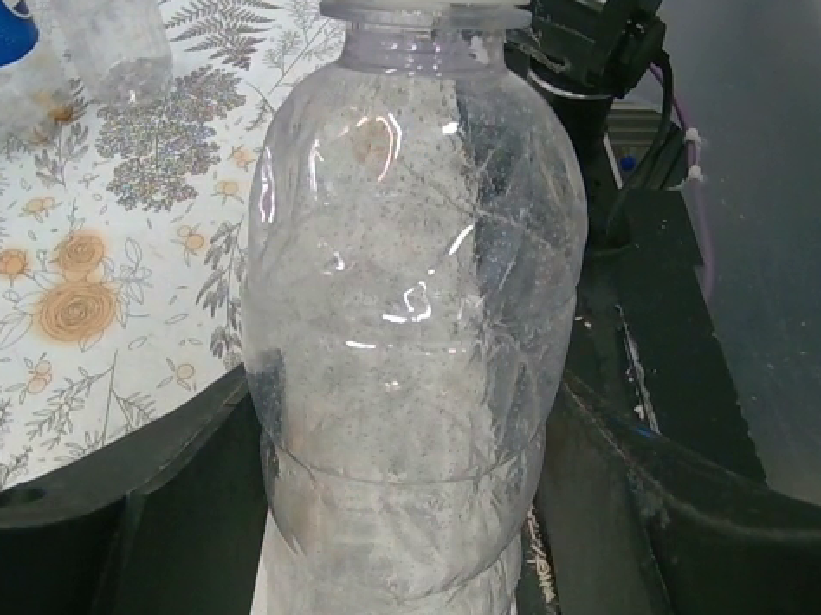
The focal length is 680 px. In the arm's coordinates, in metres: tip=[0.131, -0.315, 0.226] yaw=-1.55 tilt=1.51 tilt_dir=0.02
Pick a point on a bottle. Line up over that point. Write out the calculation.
Bottle: at (418, 217)
Spot straight below the gripper: (407, 374)
Gap right in the image ≈ -0.001 m
Gap up in the image ≈ -0.010 m (measured parallel to the ground, though from here the point appears above the landing spot)
Image right, in the arm's axes = (cos(yaw), sin(yaw)) = (cos(-1.55), sin(-1.55)) = (0.021, -1.000)
Image up, in the arm's axes = (-sin(yaw), cos(yaw)) = (1.000, 0.021)
Move = gap right · image right + gap up · image up = -0.001 · (0.021, -1.000) + (-0.010) · (1.000, 0.021) = (-0.010, 0.001) m
Goal = tip + move = (0.131, -0.315) + (-0.010, 0.001) = (0.121, -0.314) m
Distance to move = √((-0.010)² + 0.001²) = 0.010 m
Lined up to begin with (within 0.02 m)? 0.010 < 0.02, so yes
